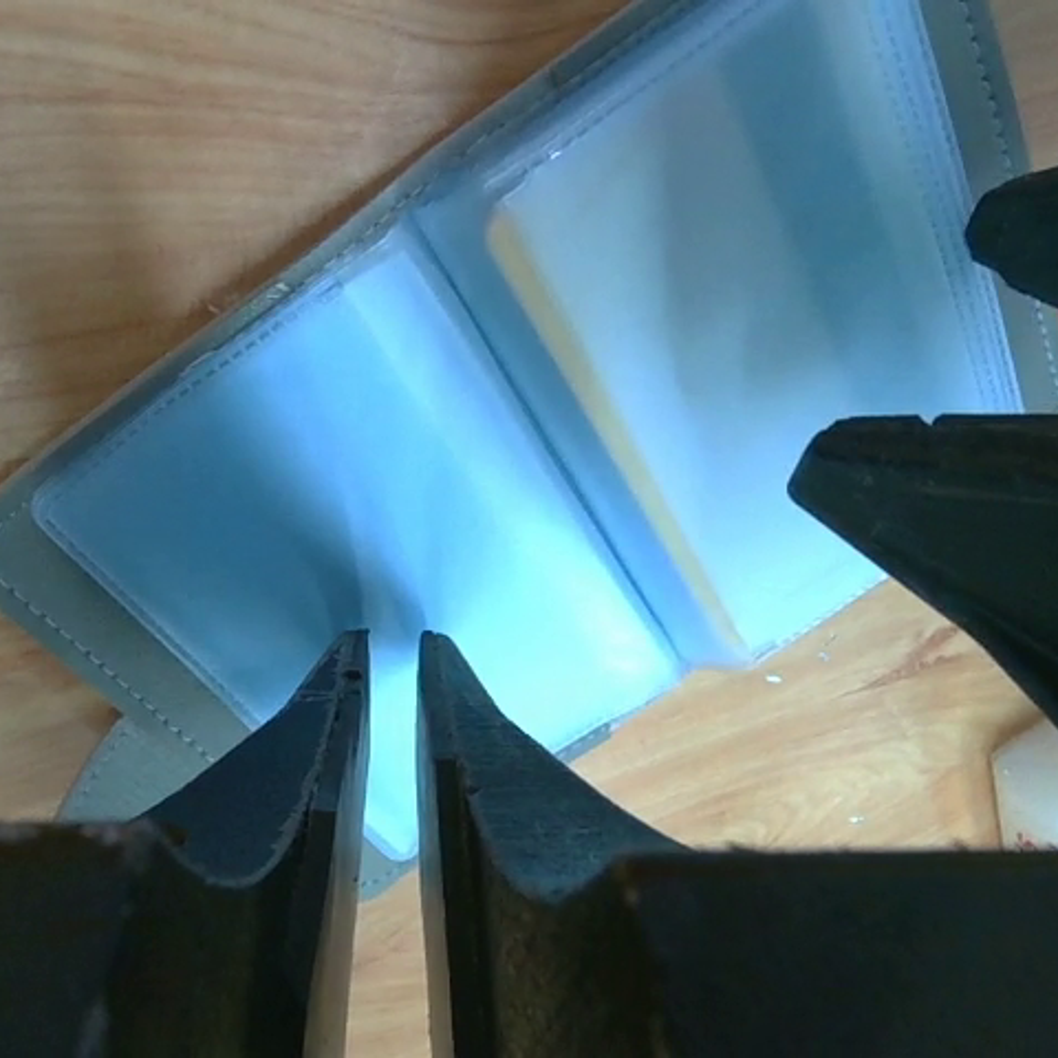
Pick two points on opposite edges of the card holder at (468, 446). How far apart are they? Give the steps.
Actual size ~ 15.6 cm
Opposite edges: (167, 743), (1004, 95)
Size in pixels = sqrt((1004 - 167)**2 + (743 - 95)**2) = 1059 px
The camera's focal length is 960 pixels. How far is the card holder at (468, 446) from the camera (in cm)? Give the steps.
Depth = focal length * actual size / size in pixels = 960 * 15.6 / 1059 = 14.1 cm
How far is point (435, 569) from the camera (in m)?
0.146
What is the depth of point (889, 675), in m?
0.196
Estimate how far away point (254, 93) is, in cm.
11.7
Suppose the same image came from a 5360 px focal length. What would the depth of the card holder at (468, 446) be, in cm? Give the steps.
Depth = focal length * actual size / size in pixels = 5360 * 15.6 / 1059 = 79.0 cm
